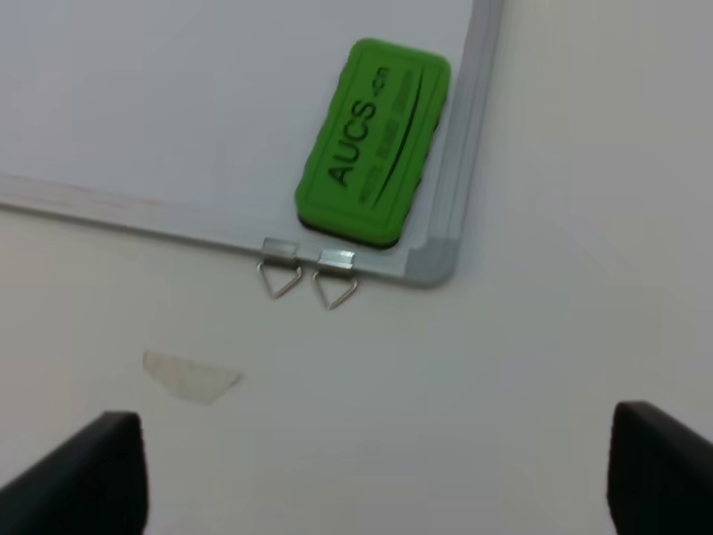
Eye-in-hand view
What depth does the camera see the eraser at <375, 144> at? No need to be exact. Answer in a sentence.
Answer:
In camera coordinates, the eraser at <375, 144> has a depth of 36 centimetres.
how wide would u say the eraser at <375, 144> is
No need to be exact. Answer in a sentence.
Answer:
Side to side, the width of the eraser at <375, 144> is about 6 centimetres.
